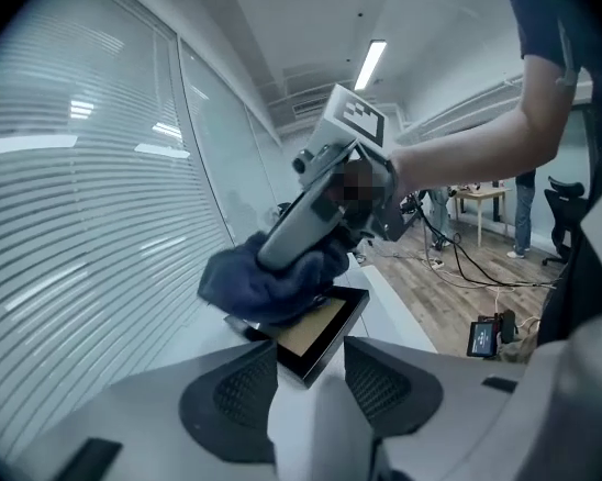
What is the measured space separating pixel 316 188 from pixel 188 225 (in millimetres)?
587

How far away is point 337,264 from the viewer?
0.482 ft

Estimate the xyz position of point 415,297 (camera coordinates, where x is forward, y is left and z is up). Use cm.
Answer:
(133.5, -111.4, -53.8)

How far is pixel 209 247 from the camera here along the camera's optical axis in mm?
611

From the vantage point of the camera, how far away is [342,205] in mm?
125

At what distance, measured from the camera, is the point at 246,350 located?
8.2 cm

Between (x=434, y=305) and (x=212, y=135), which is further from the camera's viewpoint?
(x=434, y=305)

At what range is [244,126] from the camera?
1411mm

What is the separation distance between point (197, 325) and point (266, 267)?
220 millimetres

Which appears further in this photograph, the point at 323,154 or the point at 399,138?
the point at 399,138

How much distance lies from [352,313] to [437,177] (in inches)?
7.93

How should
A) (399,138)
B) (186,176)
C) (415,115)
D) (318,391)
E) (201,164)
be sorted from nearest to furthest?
(318,391) → (186,176) → (201,164) → (415,115) → (399,138)

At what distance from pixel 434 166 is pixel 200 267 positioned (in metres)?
0.666

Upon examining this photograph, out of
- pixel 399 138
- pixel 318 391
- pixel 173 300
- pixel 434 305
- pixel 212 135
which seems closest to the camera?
pixel 318 391

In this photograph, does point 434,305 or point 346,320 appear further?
point 434,305

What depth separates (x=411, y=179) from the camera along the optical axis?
0.591 feet

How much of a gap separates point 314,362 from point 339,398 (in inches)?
1.25

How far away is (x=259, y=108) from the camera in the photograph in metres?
2.259

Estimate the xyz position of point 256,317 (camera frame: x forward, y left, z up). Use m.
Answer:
(0.119, 0.036, -0.061)

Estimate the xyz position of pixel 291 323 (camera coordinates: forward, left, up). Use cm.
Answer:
(15.7, 1.0, -8.5)

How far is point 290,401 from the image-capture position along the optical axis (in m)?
0.090

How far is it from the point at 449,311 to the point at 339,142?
1.629m

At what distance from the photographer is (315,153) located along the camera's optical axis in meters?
0.167
